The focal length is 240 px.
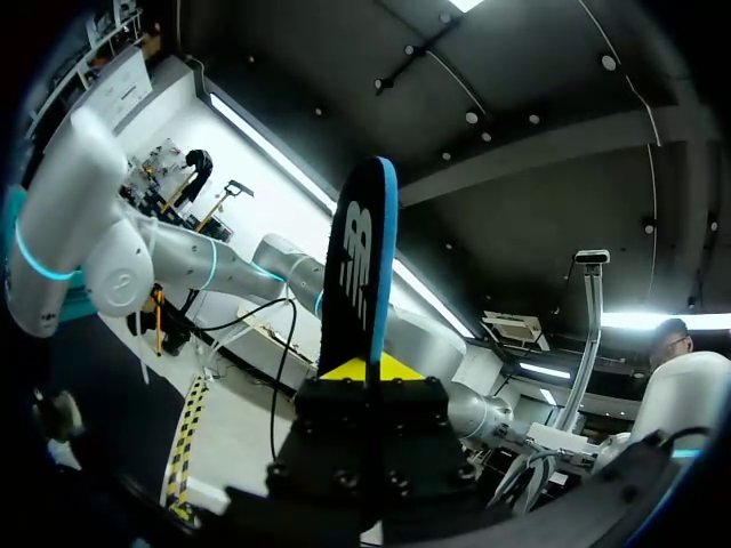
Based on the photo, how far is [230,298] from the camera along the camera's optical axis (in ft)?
8.766

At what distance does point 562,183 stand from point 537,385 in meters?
5.089

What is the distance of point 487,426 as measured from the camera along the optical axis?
405 mm

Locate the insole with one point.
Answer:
[360,263]

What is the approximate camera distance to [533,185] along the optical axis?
195.9 centimetres

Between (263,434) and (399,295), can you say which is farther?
(399,295)

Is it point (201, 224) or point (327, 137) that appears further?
point (327, 137)

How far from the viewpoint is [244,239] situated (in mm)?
2739

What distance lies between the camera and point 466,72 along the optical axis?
1.426m

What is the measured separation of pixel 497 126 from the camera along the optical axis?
1.657m

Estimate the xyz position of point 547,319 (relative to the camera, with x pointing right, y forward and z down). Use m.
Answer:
(3.061, 3.360, 0.934)

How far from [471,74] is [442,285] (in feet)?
10.135

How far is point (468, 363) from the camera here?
422.3 centimetres

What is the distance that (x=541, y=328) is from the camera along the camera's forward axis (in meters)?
2.844

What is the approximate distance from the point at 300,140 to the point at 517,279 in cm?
376.4

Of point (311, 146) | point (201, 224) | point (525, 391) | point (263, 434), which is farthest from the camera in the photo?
point (525, 391)

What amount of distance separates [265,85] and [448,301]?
4.418m

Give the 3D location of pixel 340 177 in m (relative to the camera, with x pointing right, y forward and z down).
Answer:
(-0.442, 3.058, -1.190)
